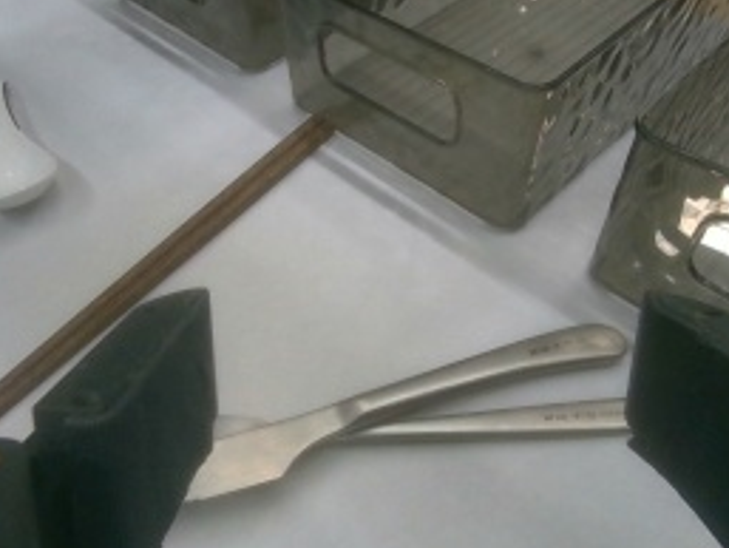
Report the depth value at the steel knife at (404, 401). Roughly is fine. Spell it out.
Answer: Nine inches
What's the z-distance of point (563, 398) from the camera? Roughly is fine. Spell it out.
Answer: Nine inches
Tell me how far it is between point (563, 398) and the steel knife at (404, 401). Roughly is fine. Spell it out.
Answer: Two inches
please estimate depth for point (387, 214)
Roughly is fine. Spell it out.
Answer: Eleven inches
